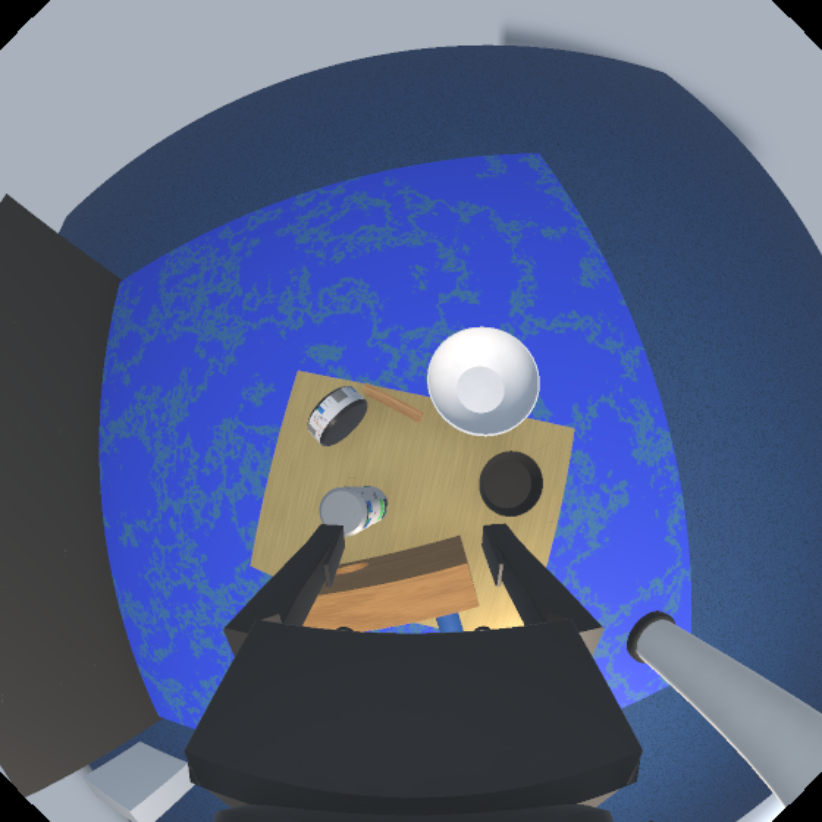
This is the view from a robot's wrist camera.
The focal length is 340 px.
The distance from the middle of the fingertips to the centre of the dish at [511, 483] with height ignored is 0.10m.
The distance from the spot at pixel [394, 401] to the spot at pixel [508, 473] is 0.19m.
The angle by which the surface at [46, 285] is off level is 90 deg.
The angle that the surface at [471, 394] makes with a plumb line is 90 deg.
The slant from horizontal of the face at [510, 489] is 0 deg.
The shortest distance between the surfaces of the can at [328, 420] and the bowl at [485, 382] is 0.08m.
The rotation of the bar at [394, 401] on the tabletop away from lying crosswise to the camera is 29 deg.
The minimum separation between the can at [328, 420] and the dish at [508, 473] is 0.17m.
